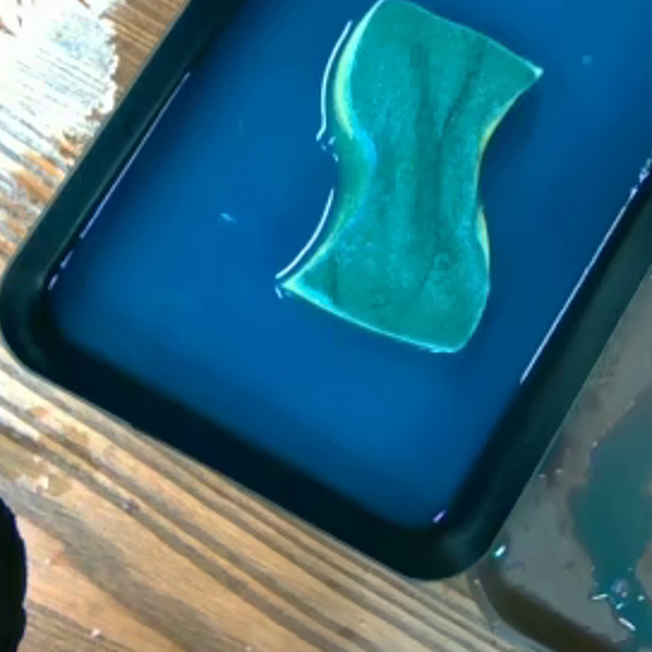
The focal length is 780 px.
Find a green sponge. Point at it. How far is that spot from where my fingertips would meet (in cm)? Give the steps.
Where the fingertips would meet: pixel (402, 538), depth ≈ 9.5 cm
Green sponge: pixel (427, 82), depth ≈ 27.4 cm
Ahead = object depth − fingertip depth = 27.4 − 9.5 = 17.9 cm
Right of the fingertips ≈ 0.7 cm
Down from the fingertips ≈ -9.7 cm
Total distance = √(ahead² + right² + down²) = √(17.9² + 0.7² + (-9.7)²) = 20.4 cm
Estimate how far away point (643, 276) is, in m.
0.297
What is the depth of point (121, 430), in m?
0.286
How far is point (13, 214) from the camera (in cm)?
27.7
